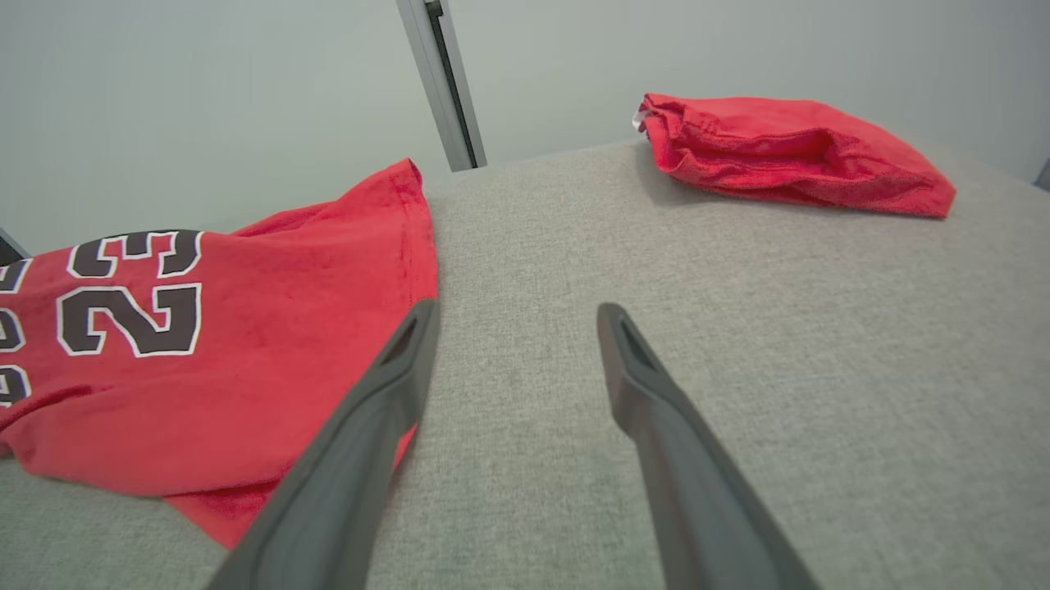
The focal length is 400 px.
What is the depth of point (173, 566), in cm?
13.9
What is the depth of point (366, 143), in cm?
63.9
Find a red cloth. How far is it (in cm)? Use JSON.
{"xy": [752, 148], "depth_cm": 22.4}
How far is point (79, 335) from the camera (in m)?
0.208
